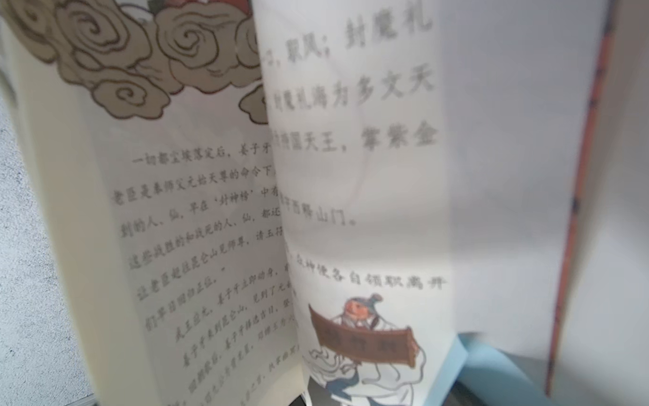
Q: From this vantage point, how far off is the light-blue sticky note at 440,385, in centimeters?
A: ~8.3 centimetres
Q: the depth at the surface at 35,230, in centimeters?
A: ~43.8 centimetres
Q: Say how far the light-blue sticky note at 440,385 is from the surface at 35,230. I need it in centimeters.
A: ~59.2 centimetres
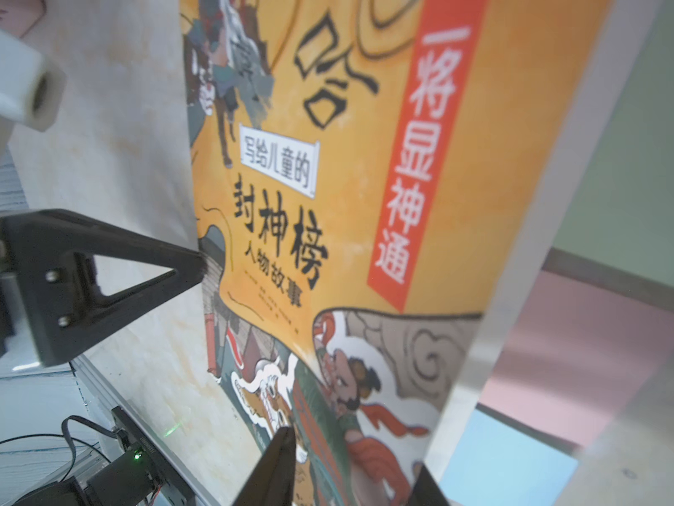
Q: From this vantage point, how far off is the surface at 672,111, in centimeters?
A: ~6.4 centimetres
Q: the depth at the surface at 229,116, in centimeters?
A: ~12.2 centimetres
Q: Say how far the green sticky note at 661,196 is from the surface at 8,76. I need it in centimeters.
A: ~22.4 centimetres
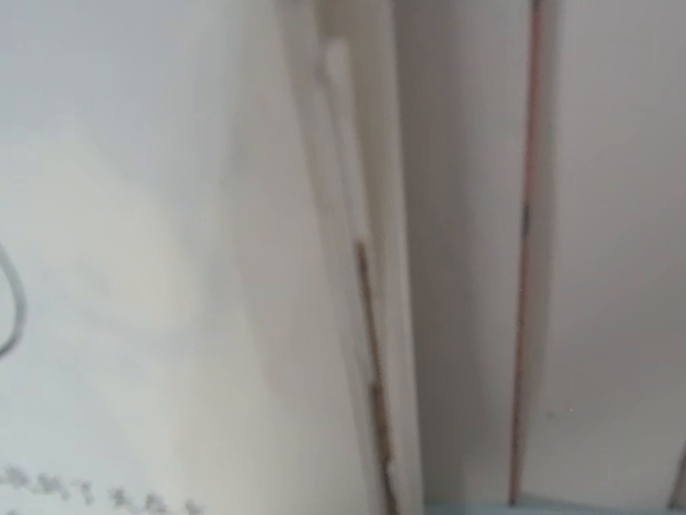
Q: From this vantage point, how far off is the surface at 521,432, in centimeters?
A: ~7.6 centimetres
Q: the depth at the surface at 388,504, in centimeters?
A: ~7.4 centimetres
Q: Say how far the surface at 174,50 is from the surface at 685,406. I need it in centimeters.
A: ~5.8 centimetres
